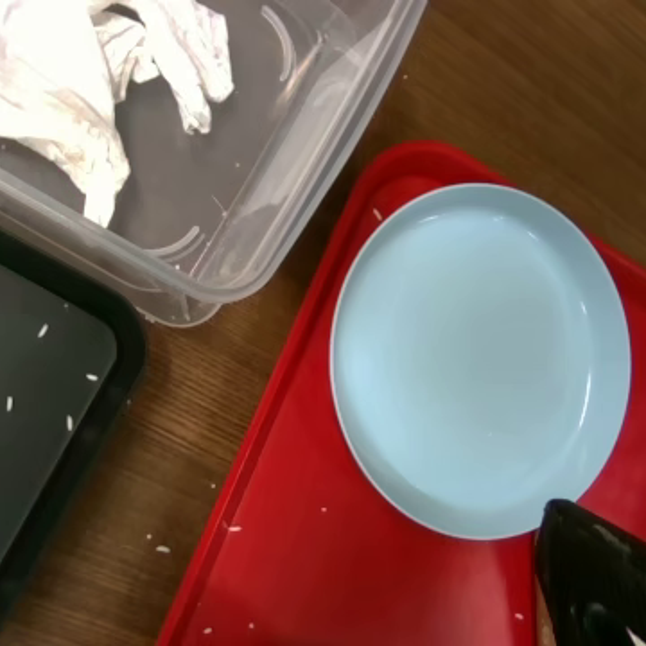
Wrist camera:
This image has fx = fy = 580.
After exchanging the two side halves of this picture, would the left half contain the pale blue plate at (480, 343)? yes
In a per-half count of items, which half's total, right or left, does the black tray at (29, 293) not add to? right
